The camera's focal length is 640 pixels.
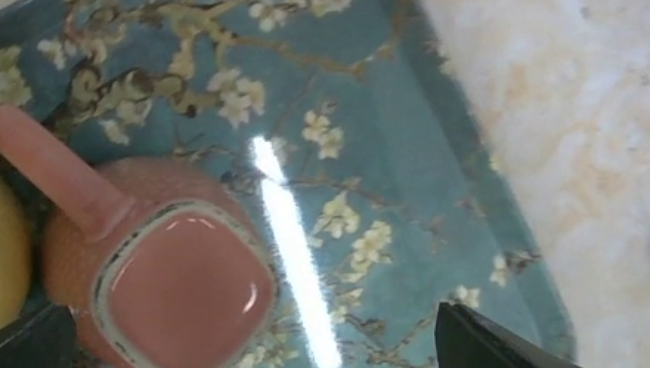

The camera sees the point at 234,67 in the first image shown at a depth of 284 mm.
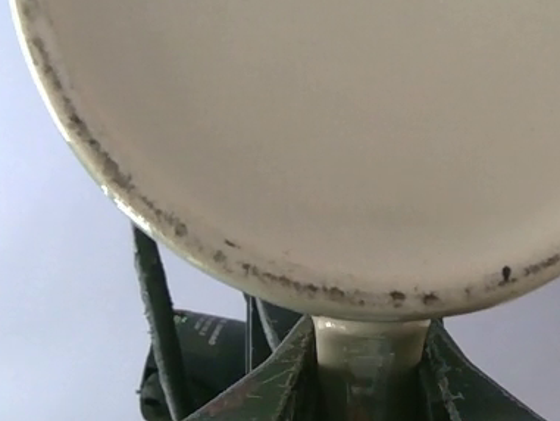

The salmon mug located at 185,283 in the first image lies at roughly 172 mm from the camera.
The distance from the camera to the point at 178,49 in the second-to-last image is 274 mm.
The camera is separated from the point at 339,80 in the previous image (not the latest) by 306 mm.
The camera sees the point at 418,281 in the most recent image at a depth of 75 mm.
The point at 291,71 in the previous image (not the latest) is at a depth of 296 mm.
